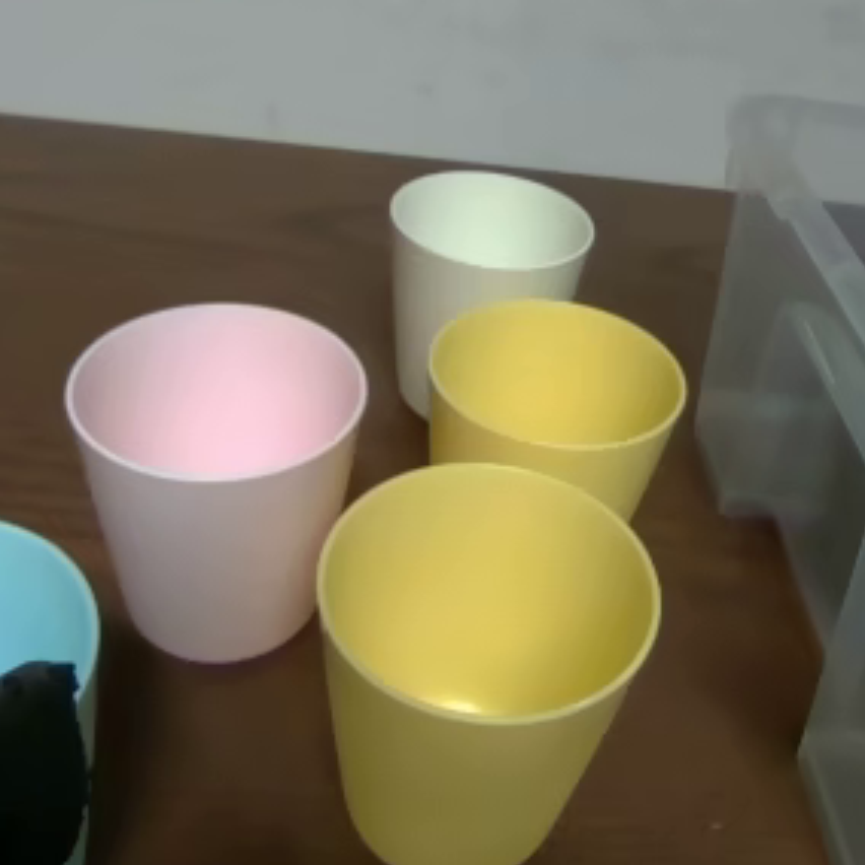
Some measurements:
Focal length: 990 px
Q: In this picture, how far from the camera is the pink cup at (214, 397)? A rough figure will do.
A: It's about 29 cm away.
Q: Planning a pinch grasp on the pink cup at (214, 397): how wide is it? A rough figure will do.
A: Something like 7 cm.
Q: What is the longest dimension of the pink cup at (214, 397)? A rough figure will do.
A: I make the pink cup at (214, 397) about 10 cm.
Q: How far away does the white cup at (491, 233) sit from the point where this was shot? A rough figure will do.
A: Estimated at 39 cm.
